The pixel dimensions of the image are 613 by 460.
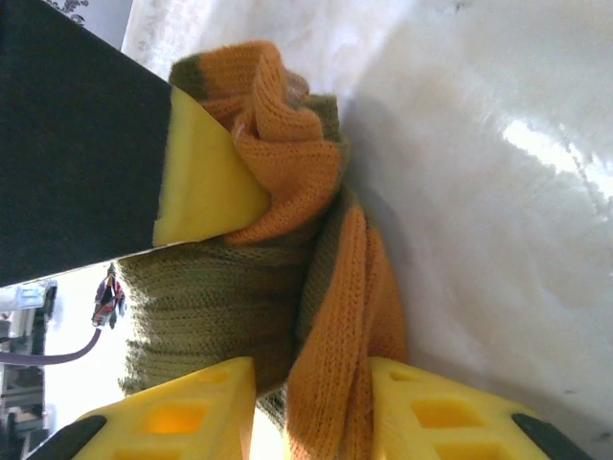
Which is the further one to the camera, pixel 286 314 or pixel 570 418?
pixel 286 314

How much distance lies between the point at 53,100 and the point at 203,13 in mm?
205

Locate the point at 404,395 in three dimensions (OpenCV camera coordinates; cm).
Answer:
(1.8, 3.0, 7.1)

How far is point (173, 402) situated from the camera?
70mm

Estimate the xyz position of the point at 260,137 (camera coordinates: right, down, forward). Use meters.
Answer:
(-0.012, -0.024, 0.094)

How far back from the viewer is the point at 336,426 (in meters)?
0.084

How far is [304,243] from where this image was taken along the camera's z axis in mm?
102

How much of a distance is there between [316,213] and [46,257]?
60 millimetres

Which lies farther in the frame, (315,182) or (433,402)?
(315,182)

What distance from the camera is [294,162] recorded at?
9.2cm

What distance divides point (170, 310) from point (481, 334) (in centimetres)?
7.3

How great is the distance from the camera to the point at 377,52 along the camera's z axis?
0.117 meters

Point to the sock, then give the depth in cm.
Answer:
[220,307], 9.3 cm

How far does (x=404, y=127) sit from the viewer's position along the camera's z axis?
0.106 meters

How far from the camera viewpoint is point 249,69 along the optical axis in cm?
9.7

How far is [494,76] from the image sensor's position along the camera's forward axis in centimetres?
8.7

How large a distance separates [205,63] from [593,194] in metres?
0.095

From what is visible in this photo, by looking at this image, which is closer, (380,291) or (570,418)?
(570,418)
